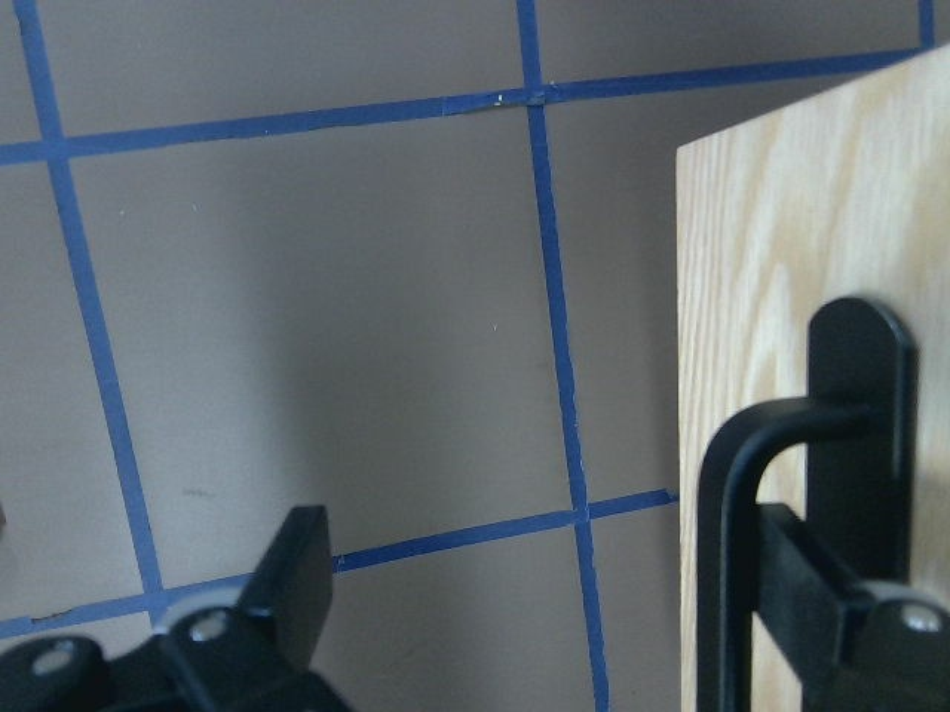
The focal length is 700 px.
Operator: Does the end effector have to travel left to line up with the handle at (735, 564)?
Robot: no
